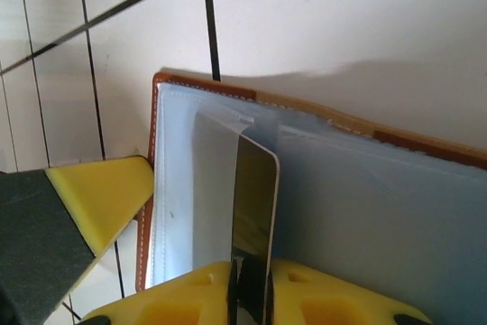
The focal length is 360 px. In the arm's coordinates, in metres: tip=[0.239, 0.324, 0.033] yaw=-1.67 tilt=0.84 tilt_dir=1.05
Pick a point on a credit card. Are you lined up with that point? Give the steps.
Credit card: pixel (256, 216)
Where the gripper would land if lowered vertically: (250, 278)
Error right in the picture ≈ 0.001 m
Error up in the picture ≈ 0.017 m
Picture right, in the arm's axes = (cos(yaw), sin(yaw)) = (cos(-1.67), sin(-1.67)) = (-0.099, -0.995)
Picture up, in the arm's axes = (-sin(yaw), cos(yaw)) = (0.995, -0.099)
Move = error right * picture right + error up * picture up = 0.001 * (-0.099, -0.995) + 0.017 * (0.995, -0.099) = (0.017, -0.003) m
Goal = tip + move = (0.239, 0.324) + (0.017, -0.003) = (0.256, 0.321) m
Distance to move = sqrt(0.017^2 + (-0.003)^2) = 0.017 m
Lined up (within 0.02 m)? 0.017 < 0.02, so yes
